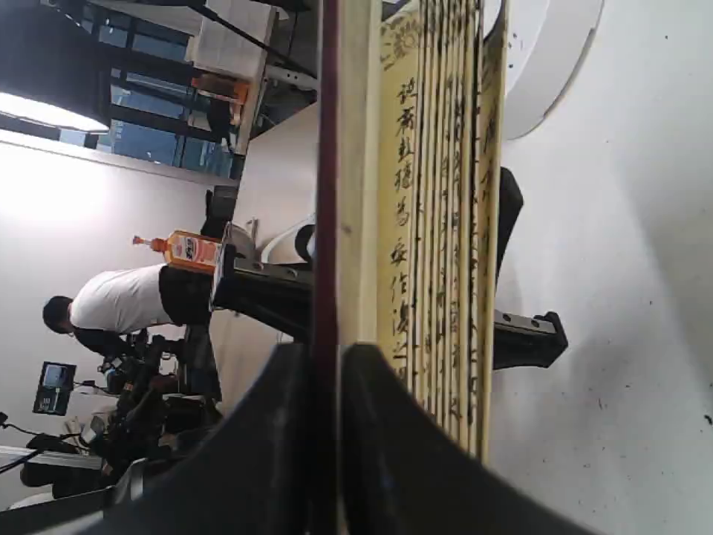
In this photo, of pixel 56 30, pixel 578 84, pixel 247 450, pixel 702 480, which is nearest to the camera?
pixel 247 450

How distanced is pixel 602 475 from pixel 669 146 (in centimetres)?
15.1

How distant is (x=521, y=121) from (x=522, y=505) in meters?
0.382

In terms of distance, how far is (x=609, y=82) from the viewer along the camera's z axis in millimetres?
360

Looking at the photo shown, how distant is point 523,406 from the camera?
1.261 feet

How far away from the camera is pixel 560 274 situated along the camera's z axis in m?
0.372

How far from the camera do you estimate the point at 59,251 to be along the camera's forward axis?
354.6cm

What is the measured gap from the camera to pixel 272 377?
10.0cm

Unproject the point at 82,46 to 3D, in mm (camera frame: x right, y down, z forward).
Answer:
(-1426, -1151, 3384)

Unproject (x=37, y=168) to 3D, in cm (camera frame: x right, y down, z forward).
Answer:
(-174.3, -54.1, 357.2)

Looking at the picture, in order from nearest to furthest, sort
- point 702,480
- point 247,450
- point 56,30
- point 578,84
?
point 247,450, point 702,480, point 578,84, point 56,30

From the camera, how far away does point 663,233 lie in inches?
11.94

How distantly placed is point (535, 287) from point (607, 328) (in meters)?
0.069

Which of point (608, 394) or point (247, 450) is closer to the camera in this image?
point (247, 450)

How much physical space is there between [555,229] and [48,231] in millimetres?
3626

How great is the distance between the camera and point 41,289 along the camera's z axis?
3.492 metres

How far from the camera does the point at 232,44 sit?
2.531 m

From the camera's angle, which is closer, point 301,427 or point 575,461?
point 301,427

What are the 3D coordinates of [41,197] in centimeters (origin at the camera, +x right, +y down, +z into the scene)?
(-170.7, -38.0, 355.7)

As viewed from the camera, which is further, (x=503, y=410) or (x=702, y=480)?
(x=503, y=410)

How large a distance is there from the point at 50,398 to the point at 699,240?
3581 millimetres

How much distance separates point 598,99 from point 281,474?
34.1 centimetres

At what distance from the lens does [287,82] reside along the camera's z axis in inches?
103.70
